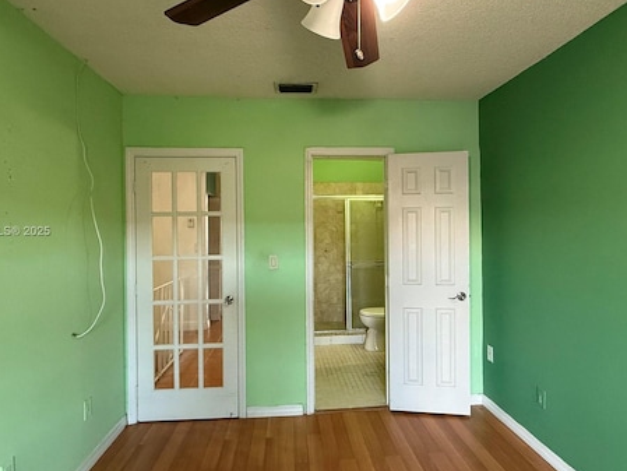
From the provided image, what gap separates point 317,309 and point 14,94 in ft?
12.5

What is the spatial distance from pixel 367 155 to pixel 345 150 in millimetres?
198

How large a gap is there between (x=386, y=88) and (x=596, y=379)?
7.16 ft

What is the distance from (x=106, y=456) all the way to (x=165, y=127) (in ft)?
7.43

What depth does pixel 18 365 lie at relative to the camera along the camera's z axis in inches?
68.6

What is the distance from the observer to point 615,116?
70.6 inches

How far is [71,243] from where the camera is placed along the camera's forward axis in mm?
2169

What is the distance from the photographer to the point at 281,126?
292 cm

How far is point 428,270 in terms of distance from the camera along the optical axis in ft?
9.43

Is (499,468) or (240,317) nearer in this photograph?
(499,468)

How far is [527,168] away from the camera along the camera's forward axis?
2.46 m

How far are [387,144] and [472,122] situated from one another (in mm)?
741

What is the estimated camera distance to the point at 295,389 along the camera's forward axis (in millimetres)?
2919

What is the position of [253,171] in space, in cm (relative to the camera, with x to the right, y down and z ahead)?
(-46, -50, 290)

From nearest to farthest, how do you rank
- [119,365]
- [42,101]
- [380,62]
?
1. [42,101]
2. [380,62]
3. [119,365]

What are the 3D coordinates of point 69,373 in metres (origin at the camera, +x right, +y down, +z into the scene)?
(-1.36, 0.77, 2.13)

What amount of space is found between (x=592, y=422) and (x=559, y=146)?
1511mm

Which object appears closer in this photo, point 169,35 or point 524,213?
point 169,35

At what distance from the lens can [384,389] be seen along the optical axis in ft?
10.9

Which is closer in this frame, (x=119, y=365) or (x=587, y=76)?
(x=587, y=76)

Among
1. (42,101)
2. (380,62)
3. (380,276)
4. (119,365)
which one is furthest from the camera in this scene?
(380,276)

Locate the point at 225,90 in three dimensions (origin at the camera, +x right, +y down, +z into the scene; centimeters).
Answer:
(-63, -105, 273)

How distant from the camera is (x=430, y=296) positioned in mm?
2877
